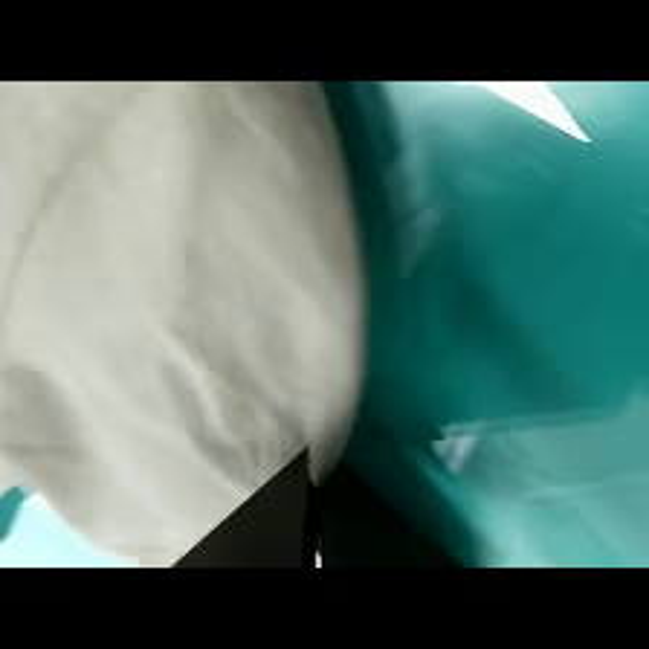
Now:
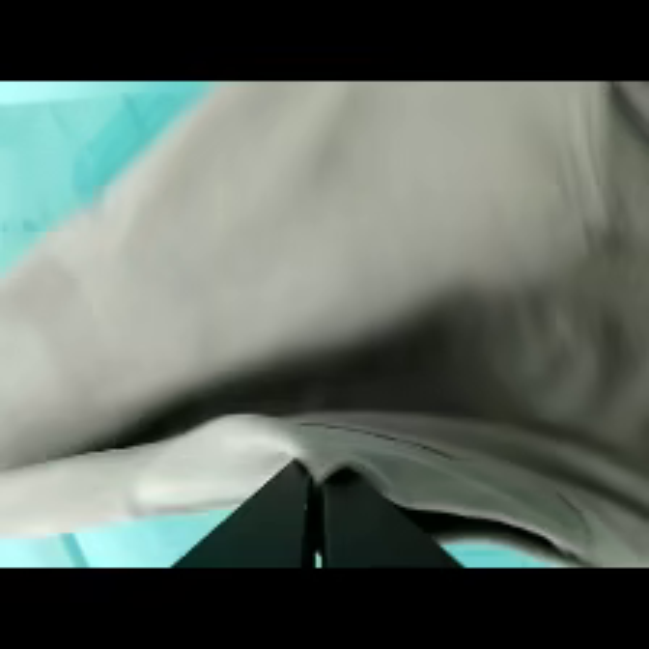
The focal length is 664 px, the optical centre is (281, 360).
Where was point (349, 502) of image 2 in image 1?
on the gripper
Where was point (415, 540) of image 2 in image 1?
on the gripper
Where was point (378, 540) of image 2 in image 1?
on the gripper
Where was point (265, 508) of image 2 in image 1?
on the gripper
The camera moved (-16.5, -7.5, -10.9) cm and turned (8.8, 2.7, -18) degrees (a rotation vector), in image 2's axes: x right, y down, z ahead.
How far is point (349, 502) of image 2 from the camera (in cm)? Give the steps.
Same point in image 1: it moves with the camera, so can't triangulate
Estimated depth ~ 15.6 cm
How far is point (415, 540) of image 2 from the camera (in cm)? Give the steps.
Same point in image 1: it moves with the camera, so can't triangulate
Estimated depth ~ 13.5 cm
